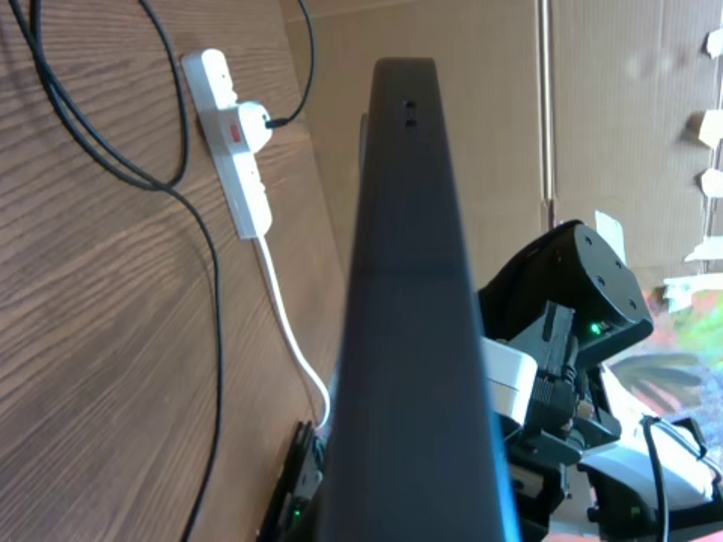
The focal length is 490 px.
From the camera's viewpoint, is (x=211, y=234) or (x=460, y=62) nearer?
(x=211, y=234)

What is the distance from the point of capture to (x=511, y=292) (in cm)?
24.6

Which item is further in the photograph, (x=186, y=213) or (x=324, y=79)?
(x=324, y=79)

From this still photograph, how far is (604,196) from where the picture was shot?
90.6cm

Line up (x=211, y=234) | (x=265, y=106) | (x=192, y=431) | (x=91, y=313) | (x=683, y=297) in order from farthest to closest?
(x=683, y=297) → (x=265, y=106) → (x=211, y=234) → (x=192, y=431) → (x=91, y=313)

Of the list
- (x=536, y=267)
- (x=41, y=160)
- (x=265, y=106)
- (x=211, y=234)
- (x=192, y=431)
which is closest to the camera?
(x=536, y=267)

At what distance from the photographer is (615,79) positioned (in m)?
0.81

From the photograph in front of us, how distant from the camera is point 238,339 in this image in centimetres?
56.7

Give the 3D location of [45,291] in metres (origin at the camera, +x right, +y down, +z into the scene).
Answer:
(-0.195, 0.013, 0.323)

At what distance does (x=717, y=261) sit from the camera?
93.8 cm

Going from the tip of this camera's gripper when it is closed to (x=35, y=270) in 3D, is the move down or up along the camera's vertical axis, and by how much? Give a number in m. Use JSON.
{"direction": "up", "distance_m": 0.034}

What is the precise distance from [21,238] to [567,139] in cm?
83.2

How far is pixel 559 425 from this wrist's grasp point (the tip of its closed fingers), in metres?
0.21

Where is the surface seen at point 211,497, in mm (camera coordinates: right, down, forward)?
(-139, 212, 470)

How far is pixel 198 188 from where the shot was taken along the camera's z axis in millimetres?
518

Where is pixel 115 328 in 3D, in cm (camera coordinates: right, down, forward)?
(-18.0, 4.3, 37.9)

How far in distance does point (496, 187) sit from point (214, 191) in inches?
22.21

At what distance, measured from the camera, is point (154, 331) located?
42.3 cm

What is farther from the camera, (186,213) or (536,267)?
(186,213)

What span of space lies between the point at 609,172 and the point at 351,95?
0.50 meters

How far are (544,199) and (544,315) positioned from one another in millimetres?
760

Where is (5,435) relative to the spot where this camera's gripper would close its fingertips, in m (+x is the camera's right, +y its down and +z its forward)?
(-0.204, 0.057, 0.193)

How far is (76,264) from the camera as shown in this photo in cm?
35.0

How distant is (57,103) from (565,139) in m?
0.79

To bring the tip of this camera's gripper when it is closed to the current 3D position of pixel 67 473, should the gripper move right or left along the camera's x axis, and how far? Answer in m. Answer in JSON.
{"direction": "left", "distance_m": 0.191}

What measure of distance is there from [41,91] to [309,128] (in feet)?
2.00

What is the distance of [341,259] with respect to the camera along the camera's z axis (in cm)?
103.0
